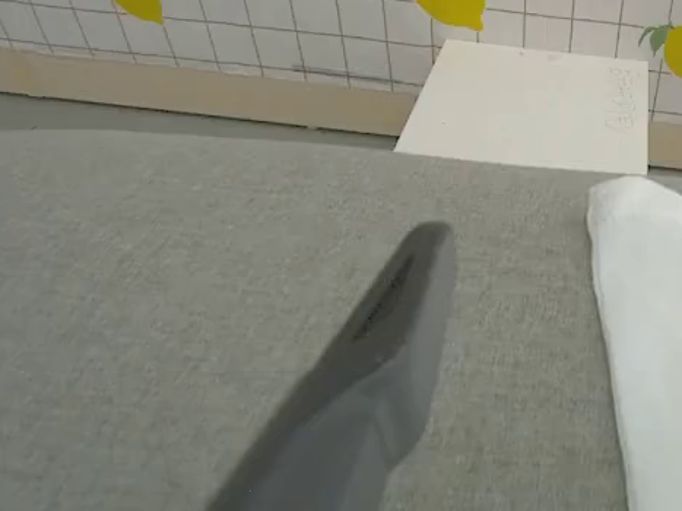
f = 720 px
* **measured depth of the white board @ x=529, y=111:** 65.7 centimeters
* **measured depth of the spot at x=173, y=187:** 29.6 centimeters
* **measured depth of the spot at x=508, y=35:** 73.2 centimeters
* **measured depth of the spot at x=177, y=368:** 22.3 centimeters
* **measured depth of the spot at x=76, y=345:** 23.8 centimeters
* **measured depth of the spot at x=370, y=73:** 82.7 centimeters
